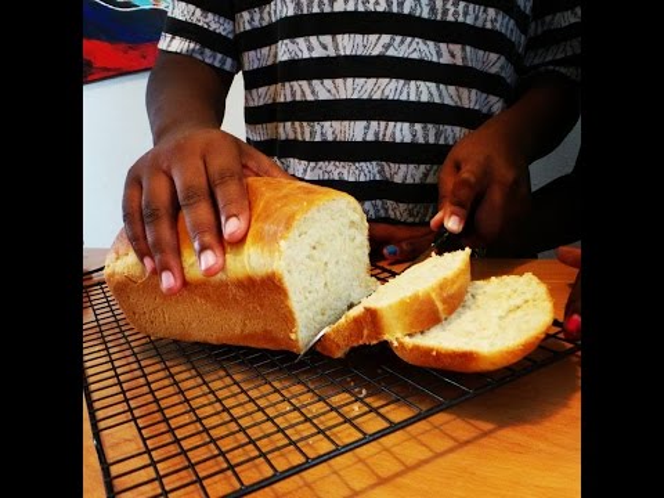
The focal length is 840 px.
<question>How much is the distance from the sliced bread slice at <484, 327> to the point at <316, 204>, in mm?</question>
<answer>136</answer>
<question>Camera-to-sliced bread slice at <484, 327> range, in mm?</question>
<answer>518</answer>
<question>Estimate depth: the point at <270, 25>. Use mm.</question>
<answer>763</answer>
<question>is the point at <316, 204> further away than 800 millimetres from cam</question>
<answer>No.</answer>
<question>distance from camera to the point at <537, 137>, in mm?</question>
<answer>725</answer>
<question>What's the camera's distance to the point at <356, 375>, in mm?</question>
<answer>520</answer>
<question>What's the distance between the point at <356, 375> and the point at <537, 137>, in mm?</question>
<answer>314</answer>
